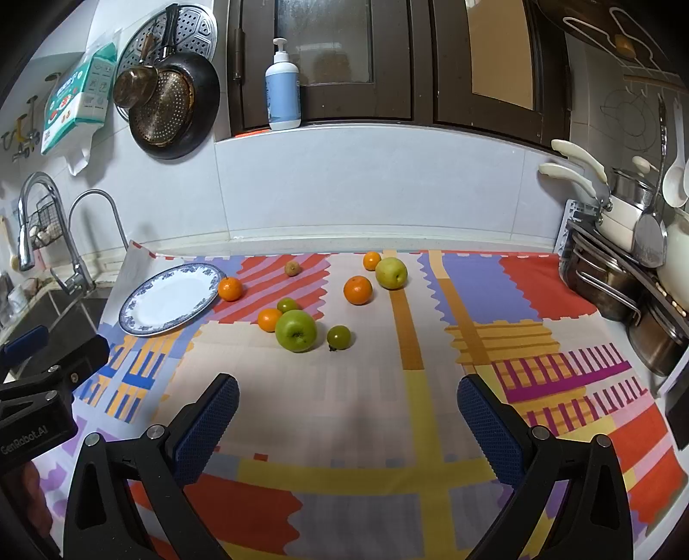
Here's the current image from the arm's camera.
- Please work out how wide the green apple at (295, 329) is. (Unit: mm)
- 48 mm.
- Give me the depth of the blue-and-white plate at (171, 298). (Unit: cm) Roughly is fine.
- 41 cm.
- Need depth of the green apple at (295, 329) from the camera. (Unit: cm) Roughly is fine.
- 29 cm.
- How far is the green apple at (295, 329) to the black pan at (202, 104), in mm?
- 417 mm.
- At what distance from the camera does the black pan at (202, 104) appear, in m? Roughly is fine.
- 0.32 m.
